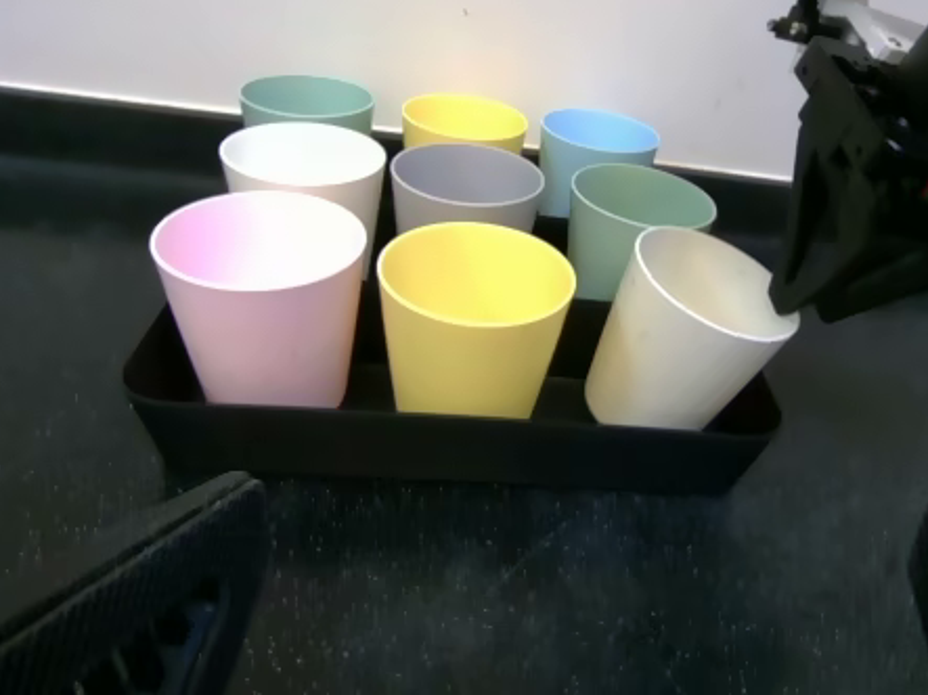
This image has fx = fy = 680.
Camera's view: is leftward or rightward the way to push the pink cup at column 256, row 252 so it ends up touching the white cup at column 698, row 331? Format: JSON
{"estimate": "rightward"}
In a swap of the yellow cup at column 474, row 277 and the white cup at column 698, row 331, is the yellow cup at column 474, row 277's trip across the image toward the left or right? Format: JSON
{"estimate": "right"}
Using only one horizontal arrow key, which one, left or right, walks a crosshair from the yellow cup at column 474, row 277 onto the pink cup at column 256, row 252? Format: JSON
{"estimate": "left"}
